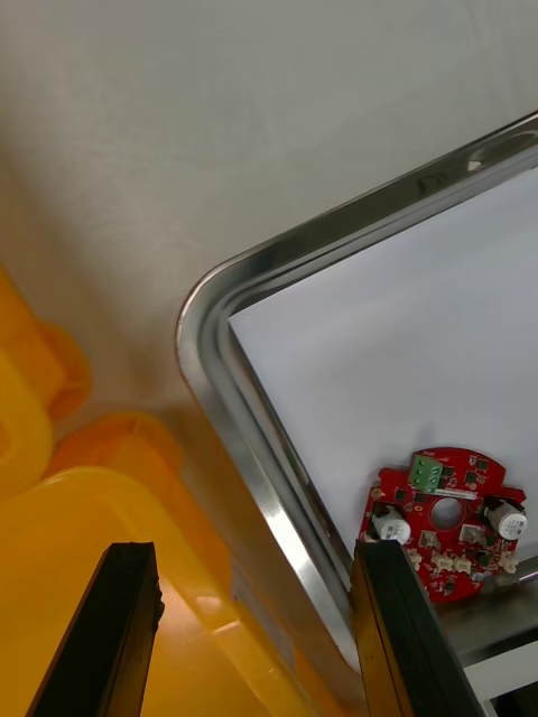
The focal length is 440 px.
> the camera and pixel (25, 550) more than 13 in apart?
No
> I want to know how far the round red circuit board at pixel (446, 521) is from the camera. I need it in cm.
24.2 cm
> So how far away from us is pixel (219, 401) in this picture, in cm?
19.3 cm
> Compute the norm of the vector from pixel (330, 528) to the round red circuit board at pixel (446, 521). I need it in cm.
6.5 cm
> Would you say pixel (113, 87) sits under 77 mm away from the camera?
No
